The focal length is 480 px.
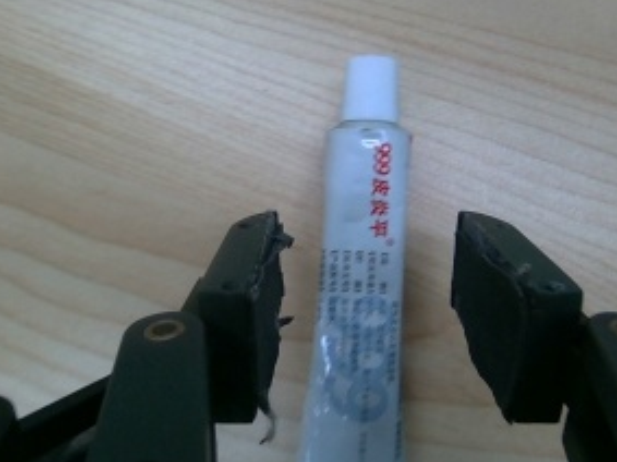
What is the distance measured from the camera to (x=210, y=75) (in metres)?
0.133

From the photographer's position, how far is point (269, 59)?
0.430ft

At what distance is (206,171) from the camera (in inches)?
5.23

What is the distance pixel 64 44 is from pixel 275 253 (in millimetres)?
98

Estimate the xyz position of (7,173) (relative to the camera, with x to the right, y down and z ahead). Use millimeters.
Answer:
(-86, -17, 138)

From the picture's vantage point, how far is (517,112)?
125mm

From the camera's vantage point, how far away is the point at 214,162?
0.133 m

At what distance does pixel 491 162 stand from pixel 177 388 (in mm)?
101

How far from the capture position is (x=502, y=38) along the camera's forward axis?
0.125m

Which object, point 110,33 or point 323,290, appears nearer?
point 323,290

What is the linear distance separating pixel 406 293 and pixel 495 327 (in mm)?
49

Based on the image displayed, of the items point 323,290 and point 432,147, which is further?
point 432,147

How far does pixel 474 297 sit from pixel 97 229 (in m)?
0.103

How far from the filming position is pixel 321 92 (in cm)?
13.0

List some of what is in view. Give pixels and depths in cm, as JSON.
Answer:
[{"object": "white-capped tube", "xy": [365, 258], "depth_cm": 9.4}]

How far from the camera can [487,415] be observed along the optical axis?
125 millimetres

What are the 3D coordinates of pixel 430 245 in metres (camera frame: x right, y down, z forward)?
(0.033, 0.004, 0.127)
